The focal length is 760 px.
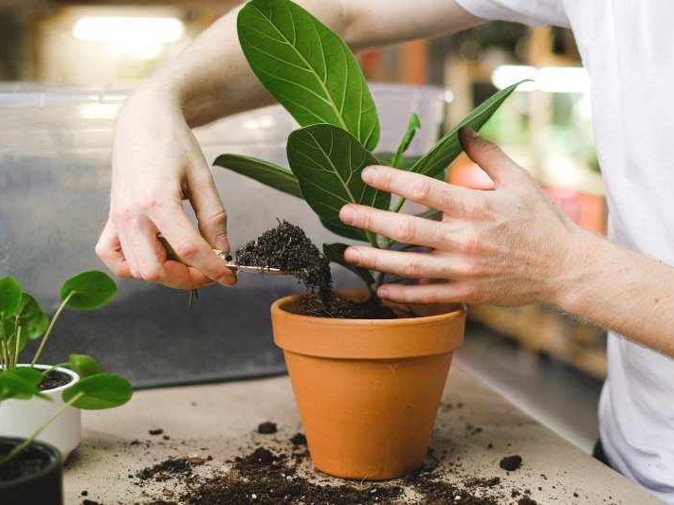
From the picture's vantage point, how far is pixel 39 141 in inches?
39.3

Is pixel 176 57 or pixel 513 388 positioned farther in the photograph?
pixel 513 388

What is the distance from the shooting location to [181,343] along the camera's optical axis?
1.13 metres

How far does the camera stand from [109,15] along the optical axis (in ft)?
9.24

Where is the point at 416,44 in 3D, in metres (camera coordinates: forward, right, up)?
(3.51, 0.37, 0.97)

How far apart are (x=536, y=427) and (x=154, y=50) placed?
7.85 feet

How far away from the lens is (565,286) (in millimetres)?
762

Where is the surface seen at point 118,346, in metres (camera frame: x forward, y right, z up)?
(1.09, -0.32, -0.14)

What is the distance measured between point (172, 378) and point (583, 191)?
2.53 meters

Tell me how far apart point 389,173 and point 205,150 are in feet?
1.45

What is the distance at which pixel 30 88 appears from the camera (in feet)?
4.51

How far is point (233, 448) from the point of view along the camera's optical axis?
925mm

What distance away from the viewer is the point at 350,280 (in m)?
1.21

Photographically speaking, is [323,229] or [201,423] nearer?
[201,423]

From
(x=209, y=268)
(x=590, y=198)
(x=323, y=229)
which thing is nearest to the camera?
(x=209, y=268)

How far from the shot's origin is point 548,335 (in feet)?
11.7

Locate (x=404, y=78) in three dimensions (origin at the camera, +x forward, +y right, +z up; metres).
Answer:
(3.53, 0.31, 0.81)

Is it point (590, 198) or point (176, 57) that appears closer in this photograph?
point (176, 57)

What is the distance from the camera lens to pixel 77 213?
105cm

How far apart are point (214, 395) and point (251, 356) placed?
9 centimetres

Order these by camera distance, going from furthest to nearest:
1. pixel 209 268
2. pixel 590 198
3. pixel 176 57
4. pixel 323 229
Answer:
1. pixel 590 198
2. pixel 323 229
3. pixel 176 57
4. pixel 209 268

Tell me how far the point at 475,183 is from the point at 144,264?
2.79 metres

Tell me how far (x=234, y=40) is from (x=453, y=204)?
0.42m
